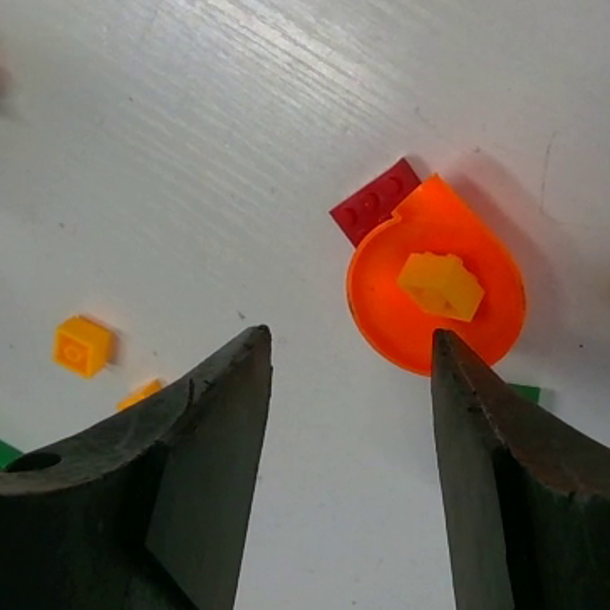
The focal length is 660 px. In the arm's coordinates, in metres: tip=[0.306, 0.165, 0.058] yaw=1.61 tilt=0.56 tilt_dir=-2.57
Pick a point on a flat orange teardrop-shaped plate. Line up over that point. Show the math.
Flat orange teardrop-shaped plate: at (384, 305)
Going straight down, the gripper lands at: (390, 284)
Offset right in the picture ≈ -0.002 m
Offset up in the picture ≈ -0.007 m
Picture right, in the arm's axes = (cos(yaw), sin(yaw)) = (cos(1.61), sin(1.61)) = (-0.039, 0.999)
Picture up, in the arm's axes = (-sin(yaw), cos(yaw)) = (-0.999, -0.039)
Move = offset right × picture right + offset up × picture up = -0.002 × (-0.039, 0.999) + (-0.007) × (-0.999, -0.039) = (0.007, -0.002) m
Goal = tip + move = (0.306, 0.165) + (0.007, -0.002) = (0.313, 0.163) m
Length of the move = √(0.007² + (-0.002)²) = 0.007 m
Lined up to begin with (within 0.02 m)? 0.007 < 0.02, so yes
